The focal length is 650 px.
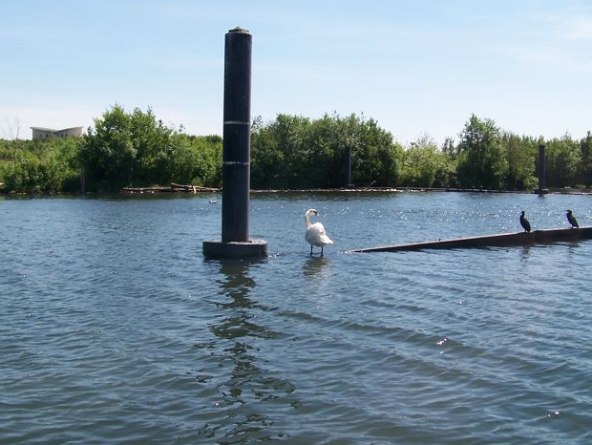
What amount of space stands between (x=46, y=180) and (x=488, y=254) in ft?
198

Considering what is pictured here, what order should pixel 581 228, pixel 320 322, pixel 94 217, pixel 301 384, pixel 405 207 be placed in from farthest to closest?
pixel 405 207 > pixel 94 217 > pixel 581 228 > pixel 320 322 > pixel 301 384

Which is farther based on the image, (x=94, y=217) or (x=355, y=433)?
(x=94, y=217)

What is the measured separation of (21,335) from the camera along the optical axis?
10.1 metres

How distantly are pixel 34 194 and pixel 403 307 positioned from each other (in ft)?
201

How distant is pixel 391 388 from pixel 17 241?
19660 mm

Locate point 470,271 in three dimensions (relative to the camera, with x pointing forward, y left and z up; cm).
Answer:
(1668, -444, -126)

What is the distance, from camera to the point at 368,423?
22.4 ft

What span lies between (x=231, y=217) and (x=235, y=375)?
10731mm

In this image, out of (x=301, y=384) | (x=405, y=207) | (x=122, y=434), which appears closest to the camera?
(x=122, y=434)

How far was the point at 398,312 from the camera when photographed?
471 inches

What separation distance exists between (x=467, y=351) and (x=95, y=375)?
520cm

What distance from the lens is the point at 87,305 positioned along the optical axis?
1243 cm

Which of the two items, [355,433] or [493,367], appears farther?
[493,367]

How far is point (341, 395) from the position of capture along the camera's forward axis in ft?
25.1

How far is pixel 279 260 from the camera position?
1912 cm

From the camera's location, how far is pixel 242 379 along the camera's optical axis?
8.26 meters

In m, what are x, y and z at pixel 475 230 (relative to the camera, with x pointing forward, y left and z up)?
(32.88, -9.03, -0.41)

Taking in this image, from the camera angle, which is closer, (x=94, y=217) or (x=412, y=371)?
(x=412, y=371)

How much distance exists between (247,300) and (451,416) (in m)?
6.60

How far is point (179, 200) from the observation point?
57820mm

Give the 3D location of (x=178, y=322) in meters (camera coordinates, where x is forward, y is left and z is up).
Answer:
(11.17, 2.03, -1.72)

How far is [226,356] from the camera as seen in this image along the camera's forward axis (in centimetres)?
920
